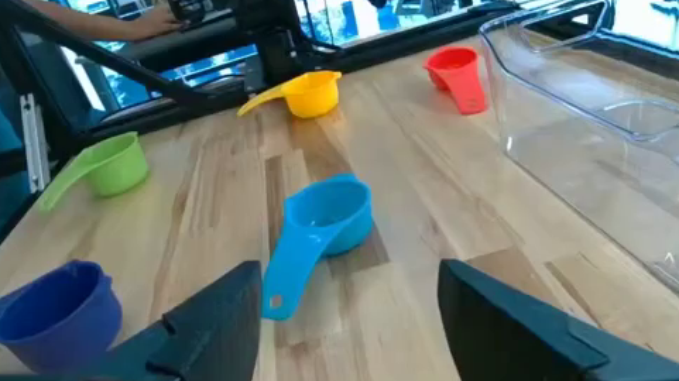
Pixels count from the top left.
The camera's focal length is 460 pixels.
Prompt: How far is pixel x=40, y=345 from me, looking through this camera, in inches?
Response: 11 in

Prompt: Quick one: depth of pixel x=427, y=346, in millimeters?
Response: 261 mm

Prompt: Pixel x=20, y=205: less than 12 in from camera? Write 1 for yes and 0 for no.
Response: 0

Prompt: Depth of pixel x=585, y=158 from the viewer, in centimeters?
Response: 38 cm

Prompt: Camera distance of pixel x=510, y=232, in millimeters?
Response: 326 mm

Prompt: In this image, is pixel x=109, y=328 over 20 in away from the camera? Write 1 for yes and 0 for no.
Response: 0

